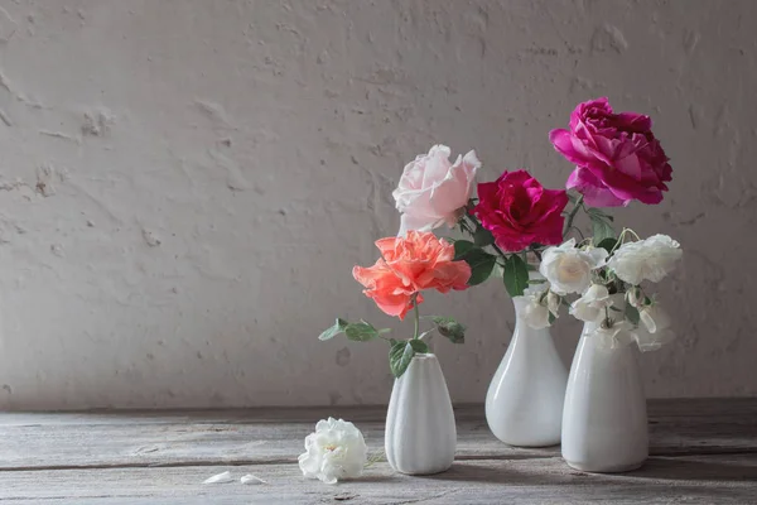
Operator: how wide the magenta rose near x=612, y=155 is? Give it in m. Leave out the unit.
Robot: 0.11
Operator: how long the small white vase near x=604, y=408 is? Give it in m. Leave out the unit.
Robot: 0.17
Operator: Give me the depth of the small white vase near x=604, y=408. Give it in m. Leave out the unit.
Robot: 1.37
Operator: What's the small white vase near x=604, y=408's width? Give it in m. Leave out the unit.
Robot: 0.08
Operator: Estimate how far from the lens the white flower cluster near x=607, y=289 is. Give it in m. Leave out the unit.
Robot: 1.33
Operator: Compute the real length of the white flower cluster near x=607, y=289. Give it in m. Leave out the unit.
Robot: 0.14
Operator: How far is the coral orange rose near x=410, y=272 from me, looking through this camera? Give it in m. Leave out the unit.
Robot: 1.33
